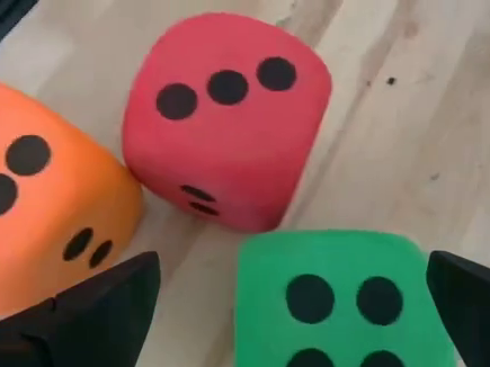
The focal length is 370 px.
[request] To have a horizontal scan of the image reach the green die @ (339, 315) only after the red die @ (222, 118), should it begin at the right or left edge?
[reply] Left
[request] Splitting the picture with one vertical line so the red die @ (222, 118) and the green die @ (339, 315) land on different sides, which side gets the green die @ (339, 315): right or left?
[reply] Right
